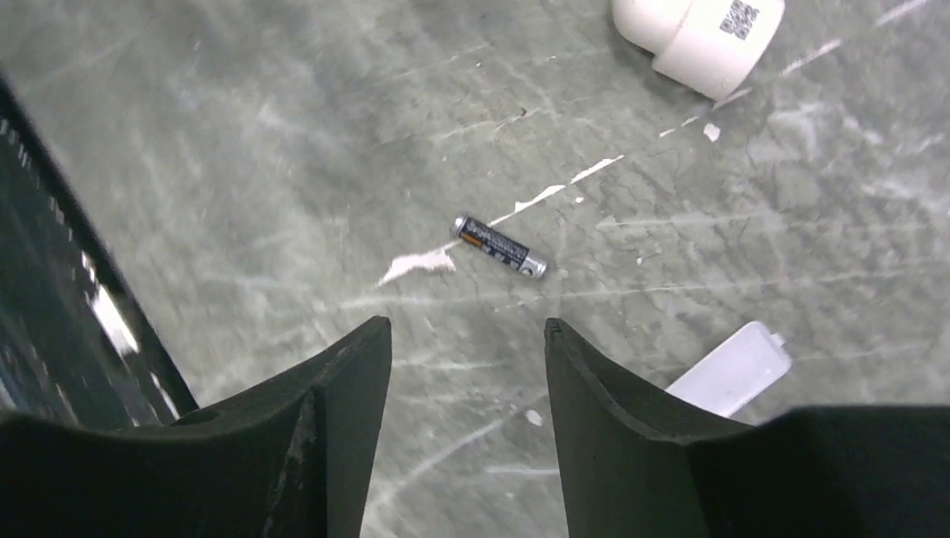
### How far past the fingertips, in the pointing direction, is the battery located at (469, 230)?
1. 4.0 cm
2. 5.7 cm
2

